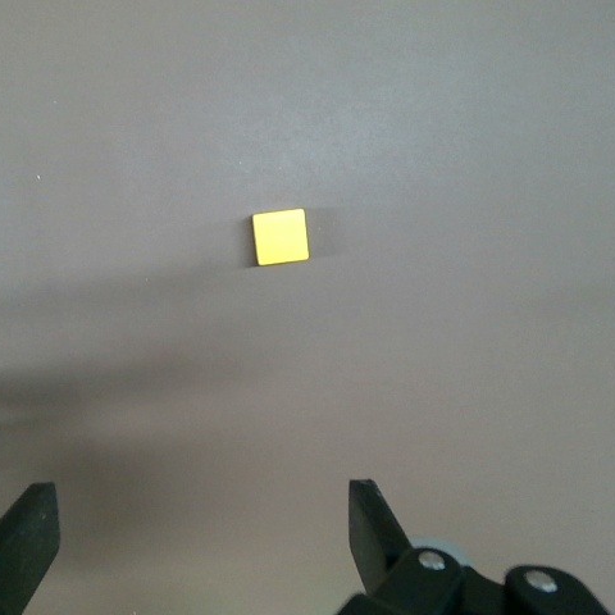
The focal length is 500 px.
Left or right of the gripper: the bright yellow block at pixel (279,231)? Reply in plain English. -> With the gripper as reference, the bright yellow block at pixel (279,231) sits to the right.
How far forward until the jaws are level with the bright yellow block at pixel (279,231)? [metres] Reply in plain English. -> The bright yellow block at pixel (279,231) lies ahead of the gripper tips, along the gripper axis, by 0.365 m.
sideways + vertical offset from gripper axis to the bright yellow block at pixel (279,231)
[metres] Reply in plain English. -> To line the gripper up with the bright yellow block at pixel (279,231) in its own frame, it should move 0.059 m to the right and 0.099 m up.
